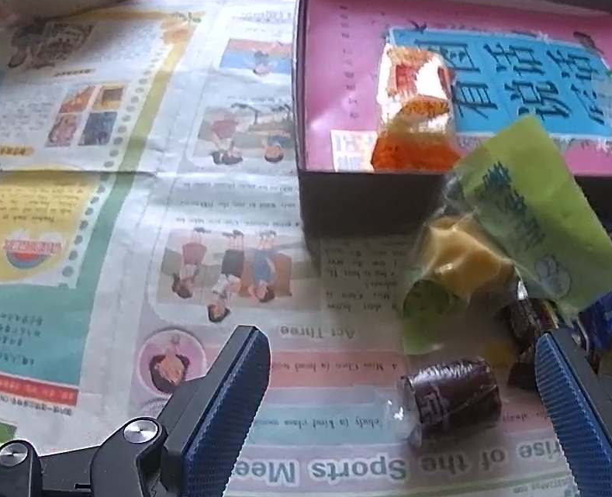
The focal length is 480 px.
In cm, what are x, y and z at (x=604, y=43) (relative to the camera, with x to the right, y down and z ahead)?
(23.4, -16.5, 30.3)

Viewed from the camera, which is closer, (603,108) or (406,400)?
(406,400)

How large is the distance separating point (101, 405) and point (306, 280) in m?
0.10

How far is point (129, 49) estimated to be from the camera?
11.93 inches

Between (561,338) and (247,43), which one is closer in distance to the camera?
(561,338)

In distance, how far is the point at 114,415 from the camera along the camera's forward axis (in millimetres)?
162

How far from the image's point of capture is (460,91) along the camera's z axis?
10.17 inches

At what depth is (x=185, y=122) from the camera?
253 mm

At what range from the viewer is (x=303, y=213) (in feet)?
0.65

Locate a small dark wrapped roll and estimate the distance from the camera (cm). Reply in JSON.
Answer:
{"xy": [451, 396], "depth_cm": 14.1}

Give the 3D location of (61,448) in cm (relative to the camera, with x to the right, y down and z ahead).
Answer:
(-9.5, 7.5, 15.3)

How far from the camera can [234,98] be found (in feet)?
0.87

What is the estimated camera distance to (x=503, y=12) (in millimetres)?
322

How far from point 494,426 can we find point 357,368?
2.16 inches

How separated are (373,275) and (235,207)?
0.07 metres

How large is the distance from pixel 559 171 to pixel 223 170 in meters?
0.15

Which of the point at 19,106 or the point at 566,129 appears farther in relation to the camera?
the point at 19,106

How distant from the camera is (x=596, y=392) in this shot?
7.9cm
